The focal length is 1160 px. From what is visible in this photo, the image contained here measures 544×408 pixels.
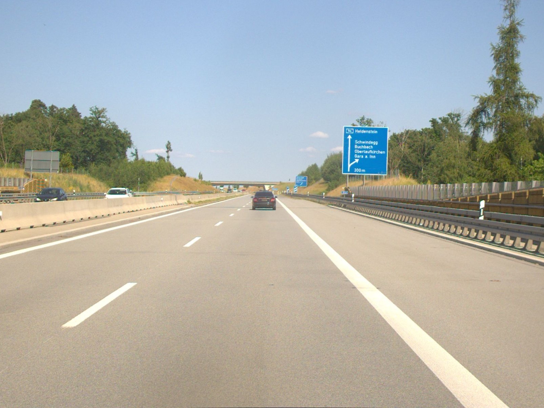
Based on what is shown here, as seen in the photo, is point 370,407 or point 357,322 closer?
point 370,407

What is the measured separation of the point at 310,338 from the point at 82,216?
1344 inches

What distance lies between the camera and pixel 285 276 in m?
19.8

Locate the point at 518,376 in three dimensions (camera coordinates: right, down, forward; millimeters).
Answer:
(2013, 1402, 9515)

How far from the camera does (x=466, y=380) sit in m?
9.25

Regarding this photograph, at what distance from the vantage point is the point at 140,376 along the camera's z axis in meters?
9.35

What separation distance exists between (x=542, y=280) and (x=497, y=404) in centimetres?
1164

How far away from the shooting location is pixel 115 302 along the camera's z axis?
15.0 metres

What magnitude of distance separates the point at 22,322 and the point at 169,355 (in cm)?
299

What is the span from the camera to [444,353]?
10.7 metres

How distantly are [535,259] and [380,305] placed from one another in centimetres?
1085

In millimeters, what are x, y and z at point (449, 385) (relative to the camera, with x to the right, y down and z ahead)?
(1376, 1395, 9002)

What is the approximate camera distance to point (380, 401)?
27.3 feet

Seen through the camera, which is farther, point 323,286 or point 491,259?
point 491,259

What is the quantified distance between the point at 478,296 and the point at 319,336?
5.07m

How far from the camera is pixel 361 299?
15919 mm

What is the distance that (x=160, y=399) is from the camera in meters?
8.36

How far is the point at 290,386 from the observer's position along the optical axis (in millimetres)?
8899

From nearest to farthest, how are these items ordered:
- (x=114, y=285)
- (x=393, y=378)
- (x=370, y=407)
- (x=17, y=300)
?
(x=370, y=407), (x=393, y=378), (x=17, y=300), (x=114, y=285)

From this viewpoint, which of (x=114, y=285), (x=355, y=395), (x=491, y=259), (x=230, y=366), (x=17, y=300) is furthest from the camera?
(x=491, y=259)

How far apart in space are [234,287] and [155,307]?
2951 mm

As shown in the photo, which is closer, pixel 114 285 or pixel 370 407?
pixel 370 407

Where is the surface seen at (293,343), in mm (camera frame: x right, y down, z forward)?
(208, 1349, 11331)
